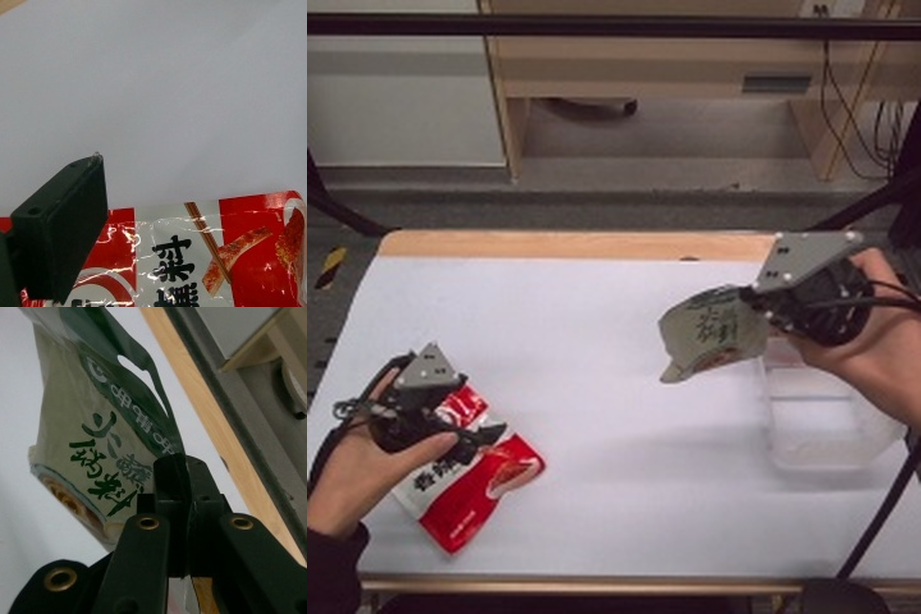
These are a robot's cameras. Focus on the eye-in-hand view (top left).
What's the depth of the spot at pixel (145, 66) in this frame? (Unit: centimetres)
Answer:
about 27.5 cm
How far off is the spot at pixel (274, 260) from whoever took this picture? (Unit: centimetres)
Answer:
about 15.1 cm
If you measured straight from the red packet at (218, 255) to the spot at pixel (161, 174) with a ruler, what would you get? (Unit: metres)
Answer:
about 0.075 m
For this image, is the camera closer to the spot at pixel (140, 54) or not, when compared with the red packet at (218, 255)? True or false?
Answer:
false
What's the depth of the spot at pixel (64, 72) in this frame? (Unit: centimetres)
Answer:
about 28.4 cm
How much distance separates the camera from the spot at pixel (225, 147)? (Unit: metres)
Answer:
about 0.218 m
